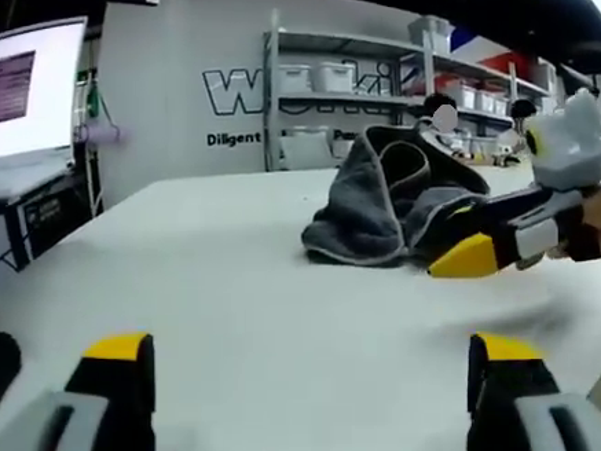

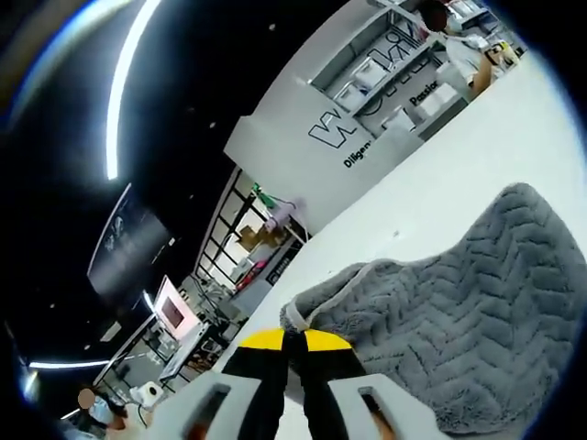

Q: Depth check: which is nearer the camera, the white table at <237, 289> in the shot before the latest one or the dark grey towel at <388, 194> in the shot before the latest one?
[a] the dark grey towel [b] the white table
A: [b] the white table
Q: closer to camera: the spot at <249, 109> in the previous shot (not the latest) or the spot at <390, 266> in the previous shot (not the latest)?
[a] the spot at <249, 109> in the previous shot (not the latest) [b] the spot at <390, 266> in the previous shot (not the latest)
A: [b] the spot at <390, 266> in the previous shot (not the latest)
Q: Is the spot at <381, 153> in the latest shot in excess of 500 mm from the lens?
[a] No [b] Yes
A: [b] Yes
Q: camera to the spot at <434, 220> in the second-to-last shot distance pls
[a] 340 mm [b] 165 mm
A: [a] 340 mm
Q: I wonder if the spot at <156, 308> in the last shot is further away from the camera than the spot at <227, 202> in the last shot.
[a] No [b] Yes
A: [a] No
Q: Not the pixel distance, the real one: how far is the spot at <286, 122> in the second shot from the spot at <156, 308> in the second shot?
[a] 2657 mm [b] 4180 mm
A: [a] 2657 mm
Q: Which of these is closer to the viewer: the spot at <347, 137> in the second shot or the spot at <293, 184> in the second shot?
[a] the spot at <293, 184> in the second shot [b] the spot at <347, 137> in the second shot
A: [b] the spot at <347, 137> in the second shot
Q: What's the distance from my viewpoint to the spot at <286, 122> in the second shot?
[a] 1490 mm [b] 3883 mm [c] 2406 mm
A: [c] 2406 mm
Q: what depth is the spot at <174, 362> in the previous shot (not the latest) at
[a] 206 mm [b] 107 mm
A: [a] 206 mm
